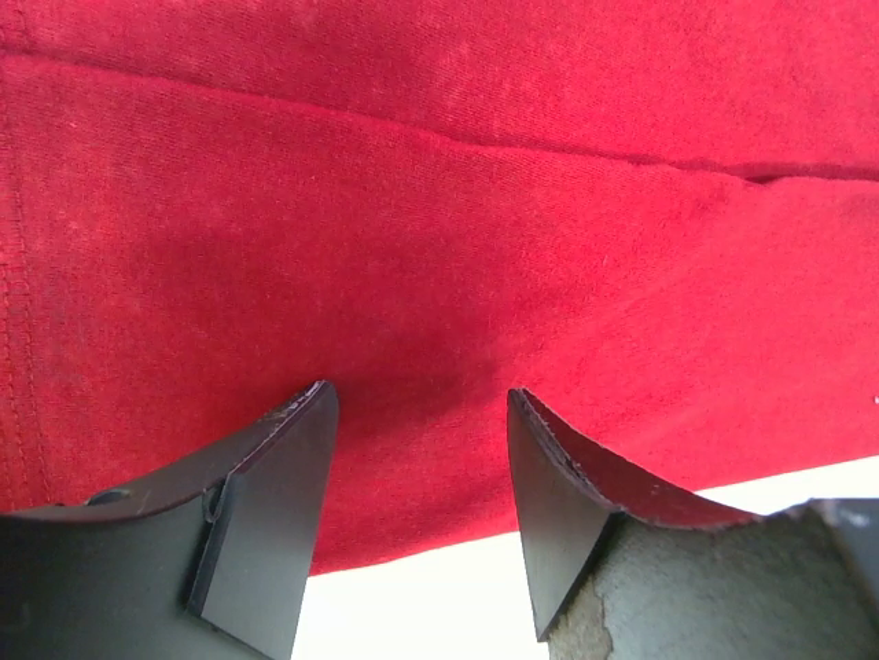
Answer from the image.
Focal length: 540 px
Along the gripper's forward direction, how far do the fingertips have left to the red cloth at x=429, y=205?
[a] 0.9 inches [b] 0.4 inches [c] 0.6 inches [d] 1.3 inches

[d]

